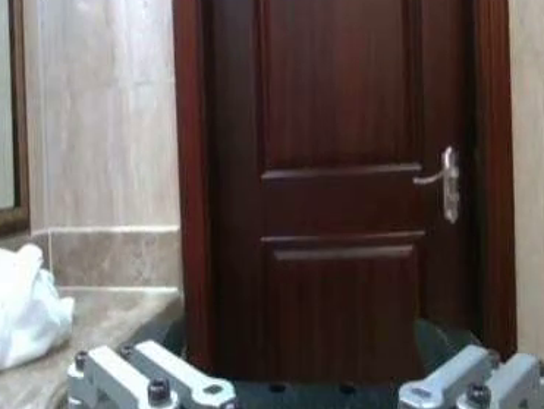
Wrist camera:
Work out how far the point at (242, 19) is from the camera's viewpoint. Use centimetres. 132.9 centimetres from the camera.
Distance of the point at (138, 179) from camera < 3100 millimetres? Yes
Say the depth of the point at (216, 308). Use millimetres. About 1319 millimetres.
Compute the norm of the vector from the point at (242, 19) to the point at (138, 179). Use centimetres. Roughly 43.6 centimetres.
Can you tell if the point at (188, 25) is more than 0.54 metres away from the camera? Yes
